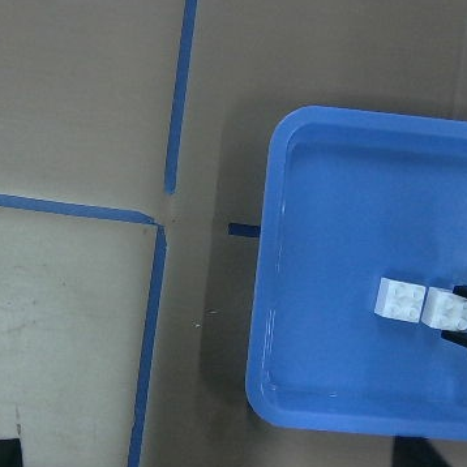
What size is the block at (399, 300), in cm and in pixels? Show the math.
Actual size ≈ 3.6 cm
Edge pixels: (378, 296), (421, 305)
Size in pixels = √((421 - 378)² + (305 - 296)²) = 44 px
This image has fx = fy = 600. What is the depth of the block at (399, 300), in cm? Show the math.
Depth = focal length × actual size / size in pixels = 600 × 3.6 / 44 = 49.1 cm
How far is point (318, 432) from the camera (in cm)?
53.8
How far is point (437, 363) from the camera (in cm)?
53.7
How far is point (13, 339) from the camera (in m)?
0.52
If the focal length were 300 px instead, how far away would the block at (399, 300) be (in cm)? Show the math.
Depth = focal length × actual size / size in pixels = 300 × 3.6 / 44 = 24.5 cm
